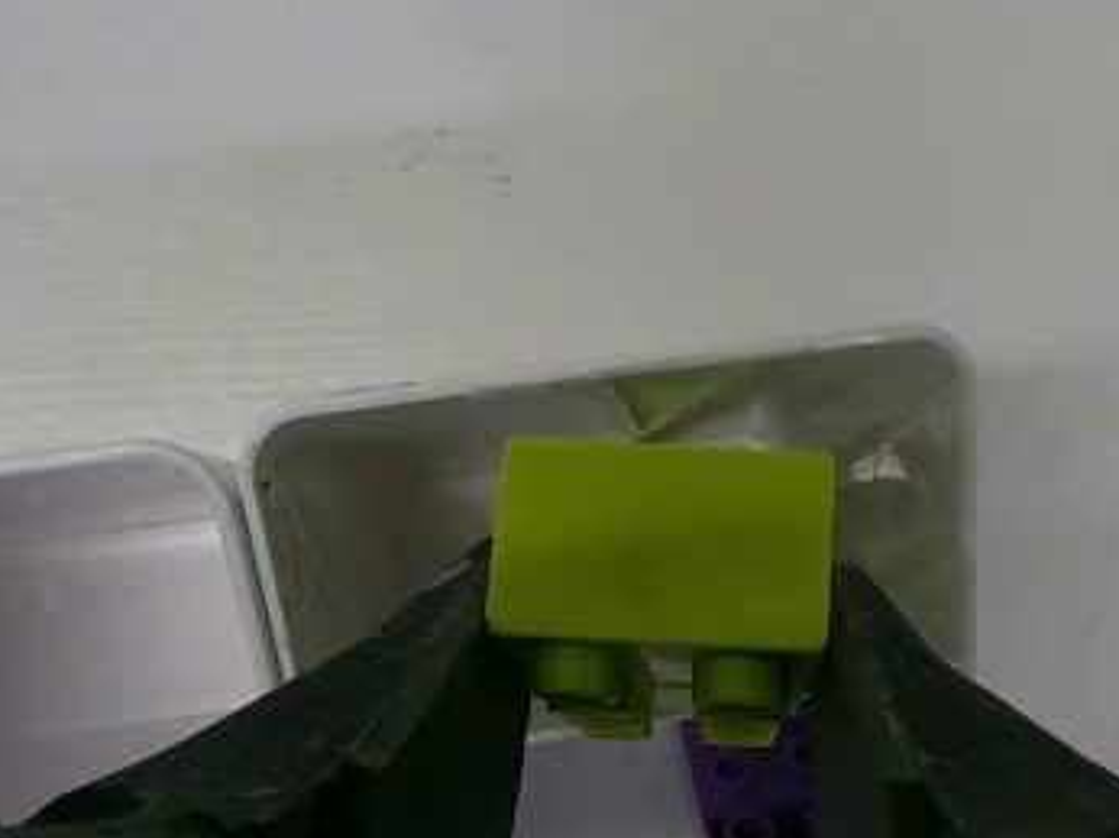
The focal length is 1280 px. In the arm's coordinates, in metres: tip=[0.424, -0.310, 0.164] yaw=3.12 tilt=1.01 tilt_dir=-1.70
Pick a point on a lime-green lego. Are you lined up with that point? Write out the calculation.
Lime-green lego: pixel (629, 545)
Going straight down, the gripper lands at: (666, 583)
Error right in the picture ≈ -0.007 m
Error up in the picture ≈ 0.004 m
Picture right, in the arm's axes = (cos(yaw), sin(yaw)) = (cos(3.12), sin(3.12)) = (-1.000, 0.022)
Picture up, in the arm's axes = (-sin(yaw), cos(yaw)) = (-0.022, -1.000)
Move = error right × picture right + error up × picture up = -0.007 × (-1.000, 0.022) + 0.004 × (-0.022, -1.000) = (0.007, -0.004) m
New position = tip + move = (0.424, -0.310) + (0.007, -0.004) = (0.431, -0.314) m
Length of the move = √(0.007² + (-0.004)²) = 0.008 m
Lined up (within 0.02 m)? 0.008 < 0.02, so yes
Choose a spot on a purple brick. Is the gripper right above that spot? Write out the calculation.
Purple brick: pixel (758, 794)
Going straight down, the gripper lands at: (666, 583)
Error right in the picture ≈ 0.032 m
Error up in the picture ≈ -0.039 m
Picture right, in the arm's axes = (cos(yaw), sin(yaw)) = (cos(3.12), sin(3.12)) = (-1.000, 0.022)
Picture up, in the arm's axes = (-sin(yaw), cos(yaw)) = (-0.022, -1.000)
Move = error right × picture right + error up × picture up = 0.032 × (-1.000, 0.022) + (-0.039) × (-0.022, -1.000) = (-0.031, 0.040) m
New position = tip + move = (0.424, -0.310) + (-0.031, 0.040) = (0.393, -0.270) m
Length of the move = √((-0.031)² + 0.040²) = 0.051 m
Lined up (within 0.02 m)? 0.051 ≥ 0.02, so no
